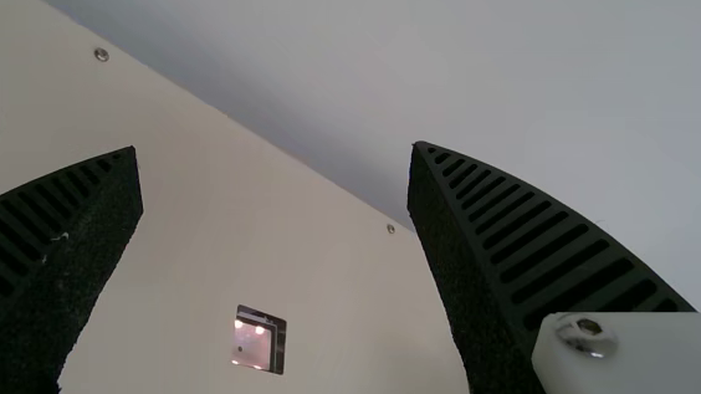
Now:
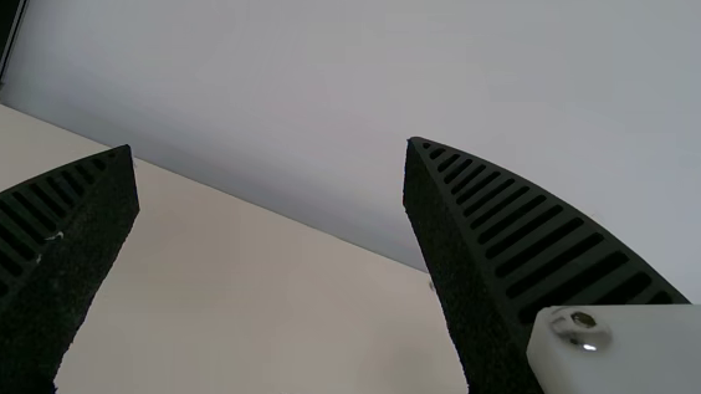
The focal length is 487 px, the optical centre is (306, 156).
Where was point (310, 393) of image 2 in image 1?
[265, 308]
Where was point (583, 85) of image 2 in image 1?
[575, 51]
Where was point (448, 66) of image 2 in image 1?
[452, 7]
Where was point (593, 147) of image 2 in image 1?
[569, 116]
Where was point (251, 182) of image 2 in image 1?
[231, 97]
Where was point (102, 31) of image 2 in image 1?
out of view
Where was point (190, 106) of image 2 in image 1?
[182, 3]
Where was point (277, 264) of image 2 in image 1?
[248, 182]
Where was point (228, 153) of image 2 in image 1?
[212, 62]
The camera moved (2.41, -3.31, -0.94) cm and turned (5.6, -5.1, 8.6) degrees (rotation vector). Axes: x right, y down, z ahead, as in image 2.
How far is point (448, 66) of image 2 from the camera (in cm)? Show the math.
Match in image 1: (452, 7)
Lens distortion: small
Without the rotation = (452, 7) rotated by (-5.6, 5.1, -8.6) degrees = (475, 31)
Shift in y = 31 - 66 = -35 px
Pixels from centre = 31 - 156 = -125 px
Depth = (focal length * move down - pixels from centre * move ahead) / shift = (487 * (-3.31) - (-125) * (-0.94)) / (-35) = (-1611.97 - 117.5) / (-35) = -1729.47 / (-35) = 49.4 cm
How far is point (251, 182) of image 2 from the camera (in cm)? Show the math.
Match in image 1: (231, 97)
Lens distortion: small
Without the rotation = (231, 97) rotated by (-5.6, 5.1, -8.6) degrees = (271, 154)
Shift in y = 154 - 182 = -28 px
Pixels from centre = 154 - 156 = -2 px
Depth = (focal length * move down - pixels from centre * move ahead) / shift = (487 * (-3.31) - (-2) * (-0.94)) / (-28) = (-1611.97 - 1.88) / (-28) = -1613.85 / (-28) = 57.6 cm
